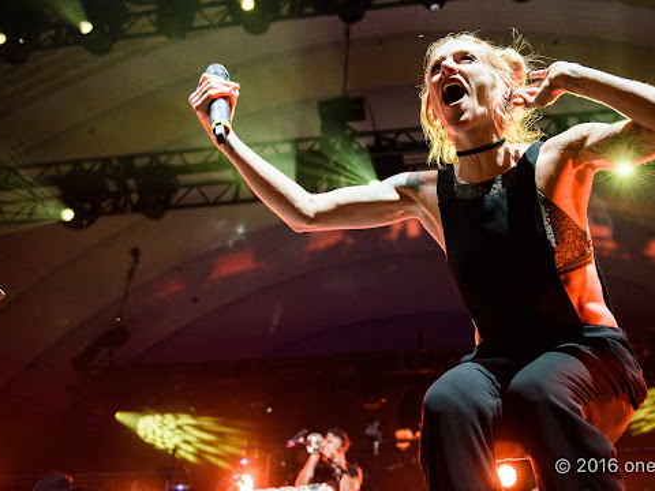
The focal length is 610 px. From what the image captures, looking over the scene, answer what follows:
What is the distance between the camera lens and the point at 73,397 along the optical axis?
12.6 metres

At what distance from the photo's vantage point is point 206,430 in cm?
1387

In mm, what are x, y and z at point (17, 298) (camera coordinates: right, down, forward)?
(-5951, 1010, 12202)

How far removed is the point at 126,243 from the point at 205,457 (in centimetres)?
521

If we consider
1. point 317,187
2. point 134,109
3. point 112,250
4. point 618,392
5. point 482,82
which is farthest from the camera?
point 112,250

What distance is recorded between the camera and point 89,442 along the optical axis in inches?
546

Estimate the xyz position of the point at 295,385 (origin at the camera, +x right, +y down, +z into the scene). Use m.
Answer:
(-0.62, 2.72, 11.96)

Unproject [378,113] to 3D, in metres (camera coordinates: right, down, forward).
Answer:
(0.90, -2.30, 10.62)

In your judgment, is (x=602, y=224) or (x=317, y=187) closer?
(x=317, y=187)

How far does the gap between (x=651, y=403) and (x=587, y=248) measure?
12.1 metres

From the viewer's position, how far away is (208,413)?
13.4 metres

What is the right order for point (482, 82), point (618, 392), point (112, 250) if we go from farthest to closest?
point (112, 250) → point (482, 82) → point (618, 392)

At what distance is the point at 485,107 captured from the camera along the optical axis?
1.65 m

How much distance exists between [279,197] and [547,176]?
75 cm

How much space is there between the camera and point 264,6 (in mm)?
7354

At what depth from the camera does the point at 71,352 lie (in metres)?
13.2

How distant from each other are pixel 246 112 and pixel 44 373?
23.7 feet

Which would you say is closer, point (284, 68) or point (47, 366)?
point (284, 68)

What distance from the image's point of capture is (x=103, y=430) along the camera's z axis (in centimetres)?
1388

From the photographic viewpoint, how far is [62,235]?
11.6m

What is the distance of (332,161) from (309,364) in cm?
483

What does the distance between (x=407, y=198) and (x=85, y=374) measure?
12060 millimetres
